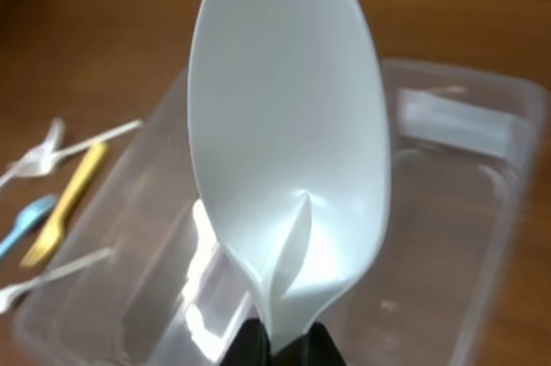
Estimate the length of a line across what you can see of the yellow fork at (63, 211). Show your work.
True size: about 15.3 cm
Endpoints: (32, 266), (104, 144)
Size in pixels = sqrt((104 - 32)^2 + (266 - 144)^2) = 142 px
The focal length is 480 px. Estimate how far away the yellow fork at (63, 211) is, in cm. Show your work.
Depth = focal length * true size / size in pixels = 480 * 15.3 / 142 = 51.7 cm
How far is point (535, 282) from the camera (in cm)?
35.1
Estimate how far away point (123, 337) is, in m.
0.43
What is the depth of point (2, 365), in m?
0.45
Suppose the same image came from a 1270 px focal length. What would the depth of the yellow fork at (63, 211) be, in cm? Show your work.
Depth = focal length * true size / size in pixels = 1270 * 15.3 / 142 = 136.8 cm
